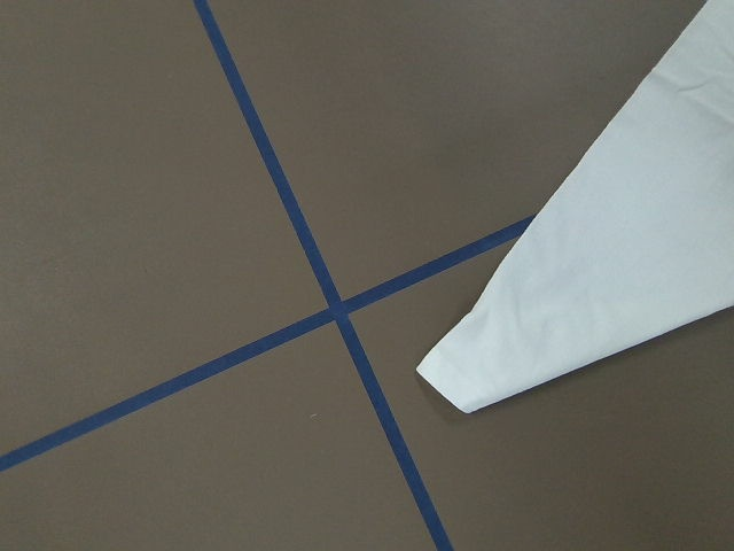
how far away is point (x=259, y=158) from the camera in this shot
Around 39.8 centimetres
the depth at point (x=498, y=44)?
Around 41.1 centimetres
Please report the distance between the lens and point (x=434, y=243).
Around 38.9 centimetres
